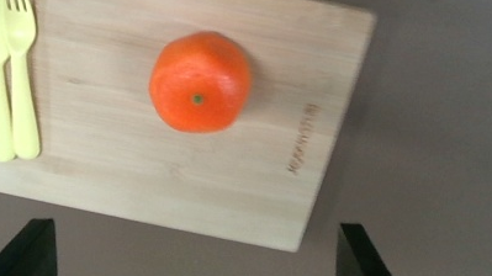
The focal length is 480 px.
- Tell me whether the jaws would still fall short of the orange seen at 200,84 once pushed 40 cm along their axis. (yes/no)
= No
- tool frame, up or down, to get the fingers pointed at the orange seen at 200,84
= Up
